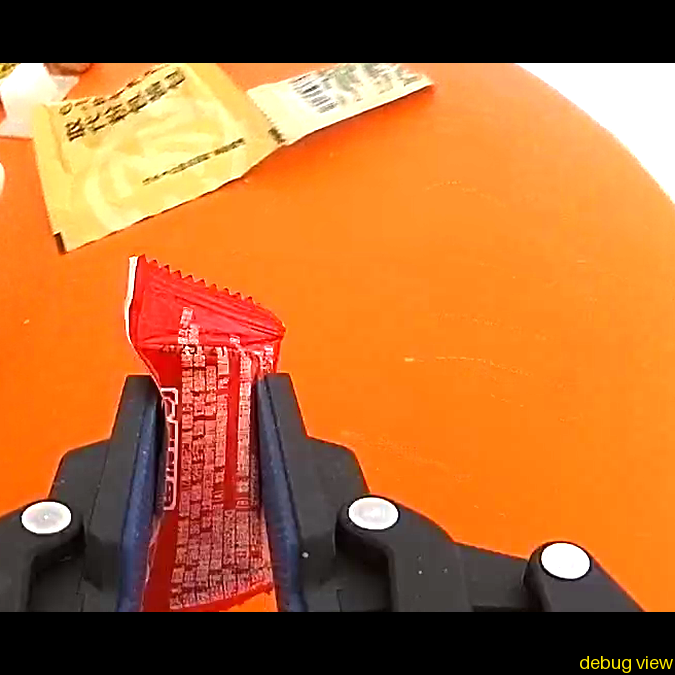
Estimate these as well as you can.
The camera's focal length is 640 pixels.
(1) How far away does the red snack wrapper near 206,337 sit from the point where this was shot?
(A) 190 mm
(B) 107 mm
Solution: B
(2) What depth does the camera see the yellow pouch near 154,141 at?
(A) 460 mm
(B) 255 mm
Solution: B
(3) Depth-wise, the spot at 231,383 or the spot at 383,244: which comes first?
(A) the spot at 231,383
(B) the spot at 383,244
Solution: A
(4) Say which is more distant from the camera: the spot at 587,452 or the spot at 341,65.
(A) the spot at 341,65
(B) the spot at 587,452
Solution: A
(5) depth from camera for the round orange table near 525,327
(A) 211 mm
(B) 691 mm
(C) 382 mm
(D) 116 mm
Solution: A
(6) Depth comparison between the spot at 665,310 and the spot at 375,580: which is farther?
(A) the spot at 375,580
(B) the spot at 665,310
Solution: B
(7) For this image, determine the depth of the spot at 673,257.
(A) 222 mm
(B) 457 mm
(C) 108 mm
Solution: A
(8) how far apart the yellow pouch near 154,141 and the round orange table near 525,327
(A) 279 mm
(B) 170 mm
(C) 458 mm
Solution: B
